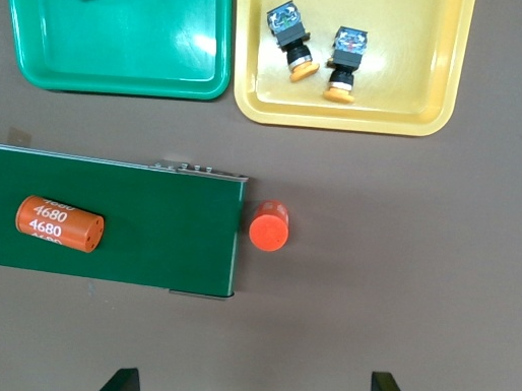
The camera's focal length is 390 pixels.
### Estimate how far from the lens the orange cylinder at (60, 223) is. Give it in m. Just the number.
0.447

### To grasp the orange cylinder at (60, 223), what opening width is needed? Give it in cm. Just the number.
4.5

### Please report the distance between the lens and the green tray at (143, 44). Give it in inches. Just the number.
18.8

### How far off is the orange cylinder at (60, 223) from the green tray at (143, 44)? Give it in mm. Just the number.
238

